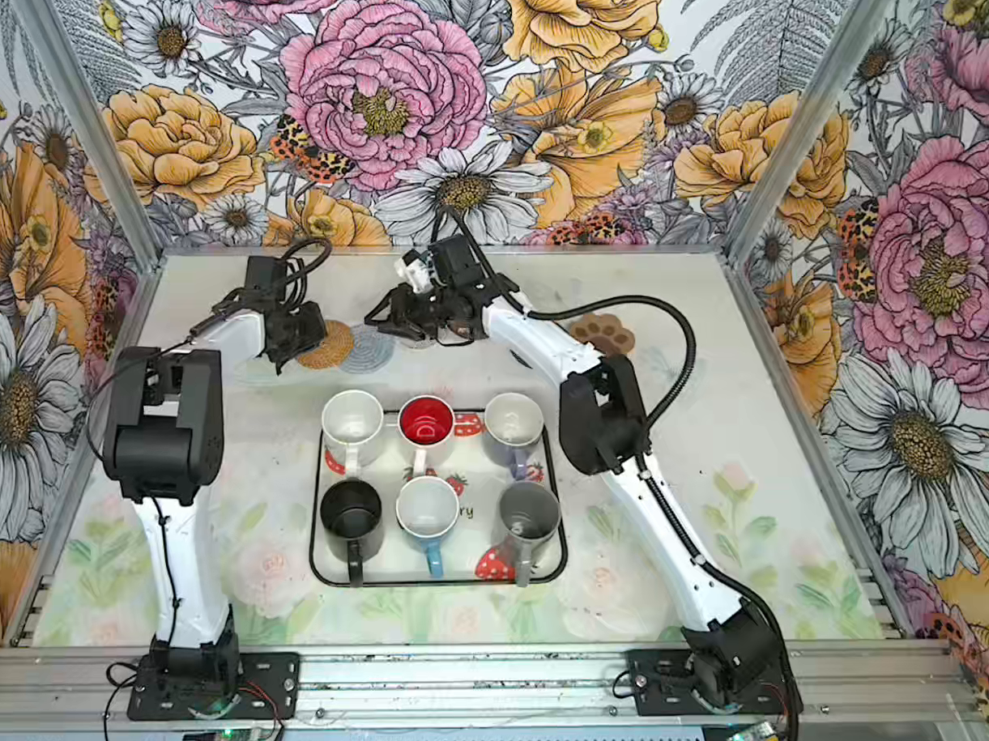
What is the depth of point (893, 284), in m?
0.88
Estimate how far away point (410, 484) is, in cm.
81.2
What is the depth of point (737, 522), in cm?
89.1
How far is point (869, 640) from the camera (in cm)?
78.9
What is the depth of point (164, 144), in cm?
109.8
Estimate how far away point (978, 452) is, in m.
0.74
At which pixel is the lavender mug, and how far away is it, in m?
(517, 419), 0.934 m
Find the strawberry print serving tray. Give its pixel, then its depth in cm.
(464, 518), 89.2 cm
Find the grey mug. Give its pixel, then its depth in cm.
(528, 515), 86.0 cm
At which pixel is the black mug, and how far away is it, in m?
(351, 515), 0.875 m
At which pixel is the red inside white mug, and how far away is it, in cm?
(426, 423), 96.5 cm
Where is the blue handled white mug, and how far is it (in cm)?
(427, 508), 85.9 cm
